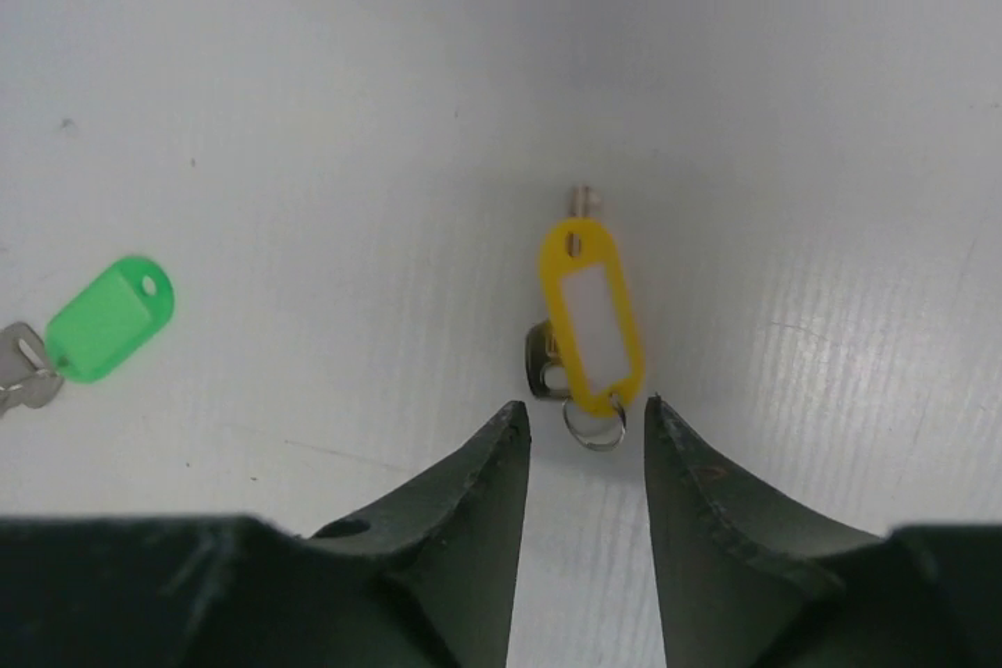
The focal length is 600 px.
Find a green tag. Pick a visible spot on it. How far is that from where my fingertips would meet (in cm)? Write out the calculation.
Where the fingertips would meet: pixel (585, 411), depth ≈ 14.9 cm
Green tag: pixel (120, 309), depth ≈ 17.4 cm
Ahead = object depth − fingertip depth = 17.4 − 14.9 = 2.5 cm
Right of the fingertips ≈ -13.6 cm
Down from the fingertips ≈ -2.6 cm
Total distance = √(ahead² + right² + down²) = √(2.5² + (-13.6)² + (-2.6)²) = 14.1 cm
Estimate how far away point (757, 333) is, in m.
0.146
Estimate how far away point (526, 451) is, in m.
0.127
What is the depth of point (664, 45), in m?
0.137
